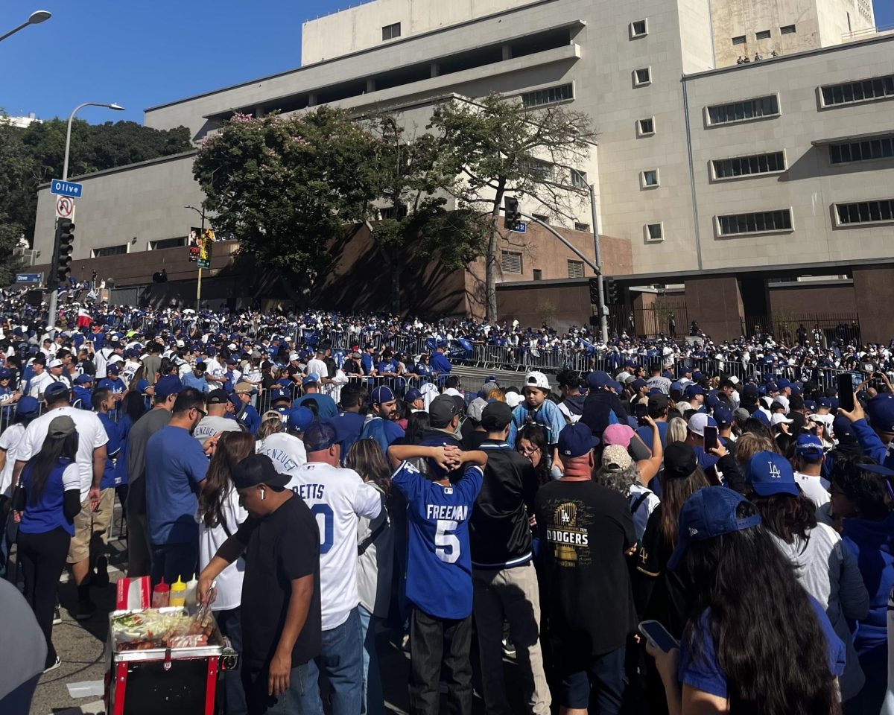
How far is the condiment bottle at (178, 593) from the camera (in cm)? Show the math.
Endpoints: (179, 576), (176, 607)
True size ≈ 18.0 cm
Size in the image = √((179 − 176)² + (607 − 576)²) = 31 px
Focal length ≈ 680 px
Distance from the camera = focal length × true size ÷ size in the image = 680 × 18.0 ÷ 31 = 394.8 cm
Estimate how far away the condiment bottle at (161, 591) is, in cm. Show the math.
Endpoints: (162, 578), (160, 607)
True size ≈ 16.9 cm
Size in the image = √((162 − 160)² + (607 − 578)²) = 29 px
Distance from the camera = focal length × true size ÷ size in the image = 680 × 16.9 ÷ 29 = 396.3 cm
